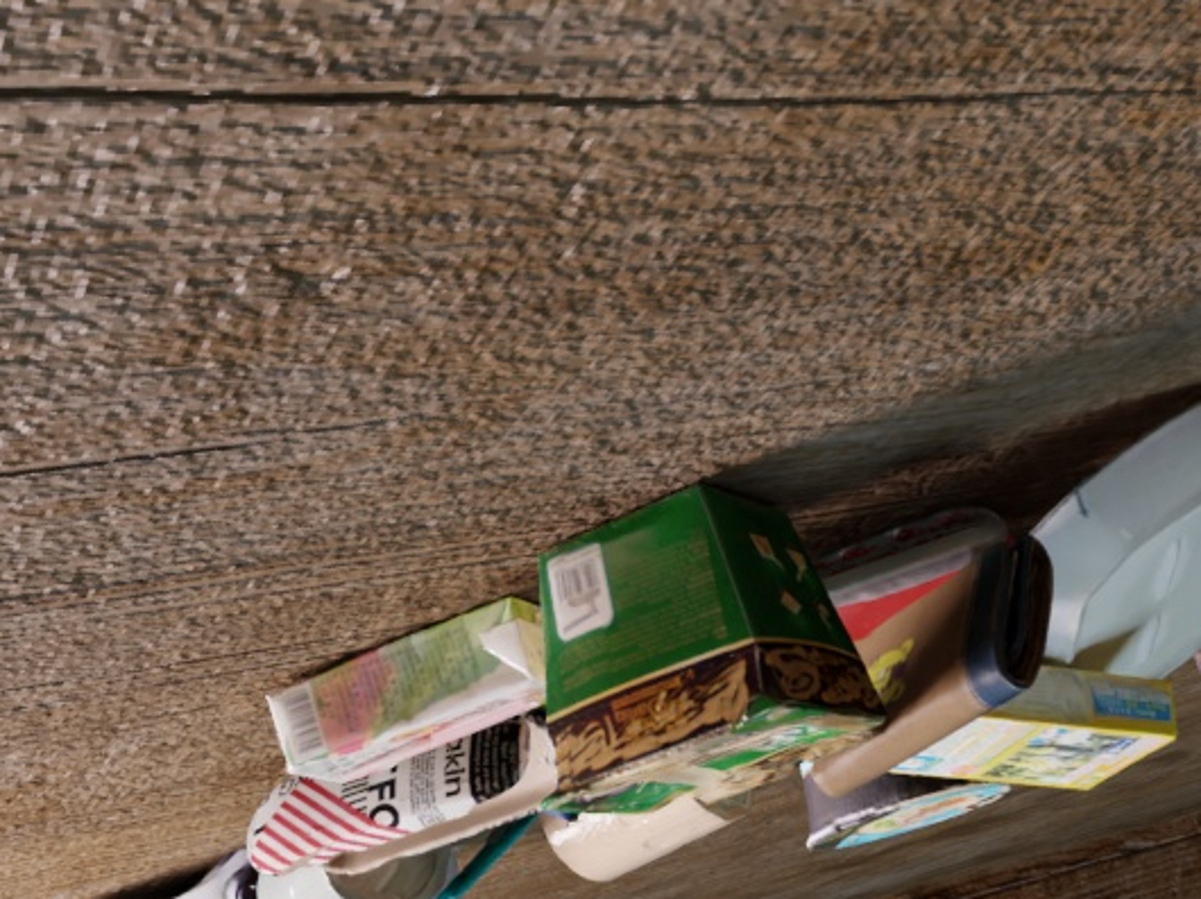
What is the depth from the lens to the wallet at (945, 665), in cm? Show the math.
Edge pixels: (807, 778), (1052, 603)
Physical size across the view ≈ 12.7 cm
Size in pixels = √((1052 - 807)² + (778 - 603)²) = 301 px
Focal length ≈ 2080 px
Distance from the camera = focal length × physical size / size in pixels = 2080 × 12.7 / 301 = 87.8 cm
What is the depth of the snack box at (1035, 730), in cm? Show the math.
Edge pixels: (894, 771), (1171, 690)
Physical size across the view ≈ 13.7 cm
Size in pixels = √((1171 - 894)² + (771 - 690)²) = 289 px
Distance from the camera = focal length × physical size / size in pixels = 2080 × 13.7 / 289 = 98.6 cm
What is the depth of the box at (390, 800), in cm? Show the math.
Edge pixels: (246, 846), (556, 765)
Physical size across the view ≈ 16.6 cm
Size in pixels = √((556 - 246)² + (846 - 765)²) = 320 px
Distance from the camera = focal length × physical size / size in pixels = 2080 × 16.6 / 320 = 107.9 cm
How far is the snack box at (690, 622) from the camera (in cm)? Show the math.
Edge pixels: (545, 720), (857, 648)
Physical size across the view ≈ 12.8 cm
Size in pixels = √((857 - 545)² + (720 - 648)²) = 320 px
Distance from the camera = focal length × physical size / size in pixels = 2080 × 12.8 / 320 = 83.2 cm
